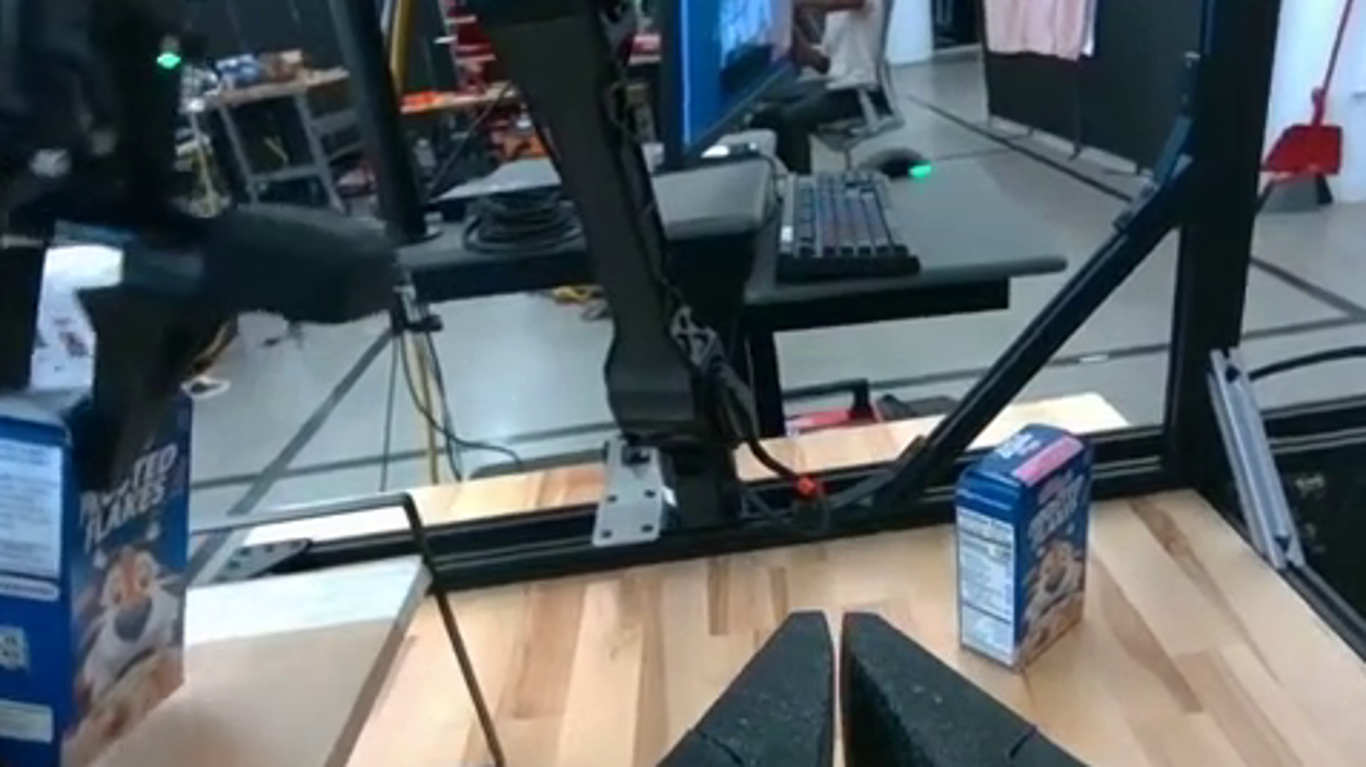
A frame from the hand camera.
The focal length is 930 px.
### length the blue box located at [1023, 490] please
13.4 centimetres

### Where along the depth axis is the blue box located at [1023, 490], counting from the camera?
48.0 centimetres

